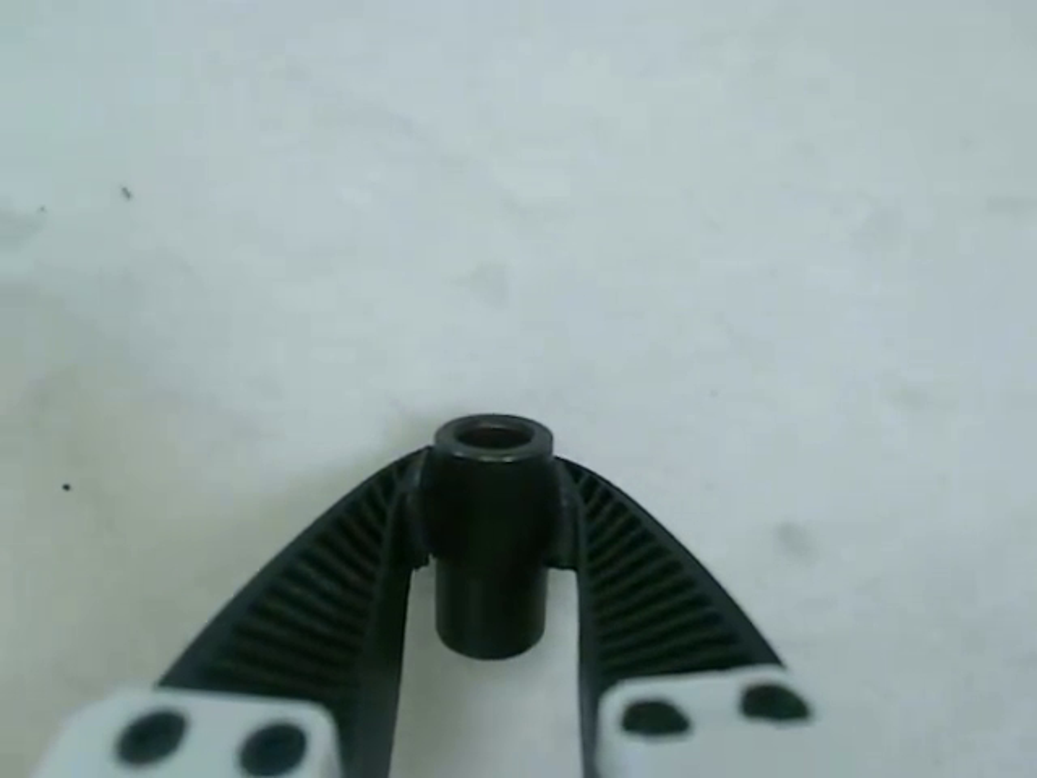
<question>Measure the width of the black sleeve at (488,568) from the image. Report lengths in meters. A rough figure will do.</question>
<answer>0.02 meters</answer>
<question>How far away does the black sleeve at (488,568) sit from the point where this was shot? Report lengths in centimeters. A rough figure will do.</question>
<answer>12 centimeters</answer>
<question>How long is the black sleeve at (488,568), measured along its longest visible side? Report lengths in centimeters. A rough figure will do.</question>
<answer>4 centimeters</answer>
